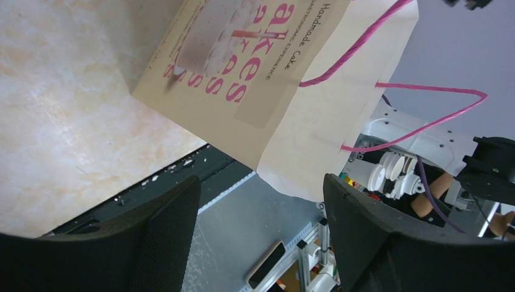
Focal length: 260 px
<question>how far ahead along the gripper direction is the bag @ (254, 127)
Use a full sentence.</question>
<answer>Counting only the direction the gripper points, the bag @ (254, 127) is ahead of the jaw tips by 0.053 meters.</answer>
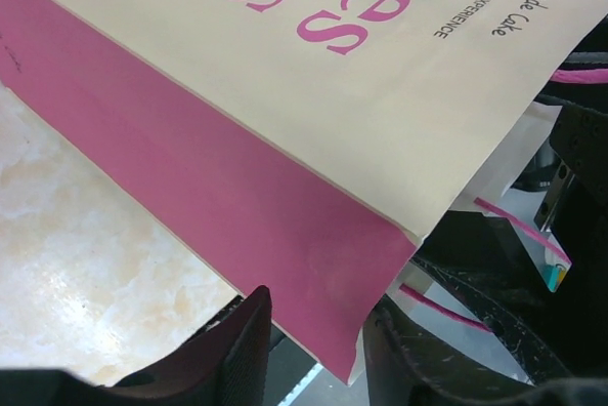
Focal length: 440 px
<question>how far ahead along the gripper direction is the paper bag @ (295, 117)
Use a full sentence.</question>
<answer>Counting only the direction the gripper points, the paper bag @ (295, 117) is ahead of the jaw tips by 0.015 meters.</answer>
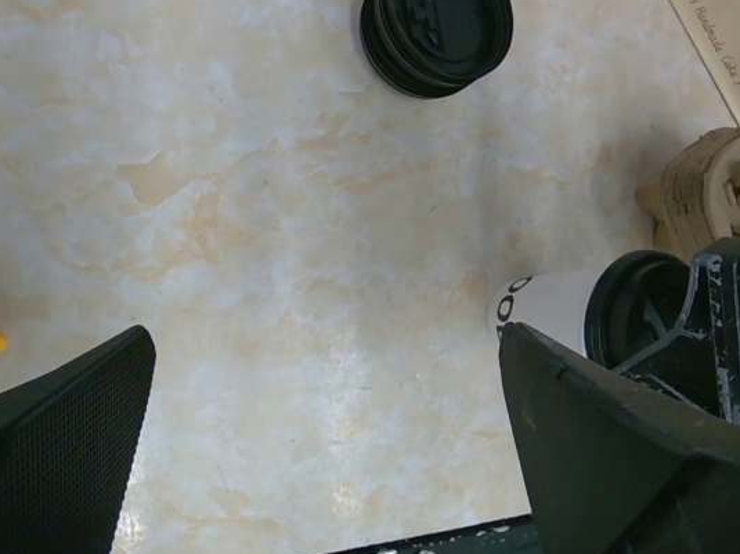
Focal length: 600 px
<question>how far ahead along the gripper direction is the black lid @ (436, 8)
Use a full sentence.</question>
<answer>Counting only the direction the gripper points, the black lid @ (436, 8) is ahead of the jaw tips by 0.279 meters.</answer>
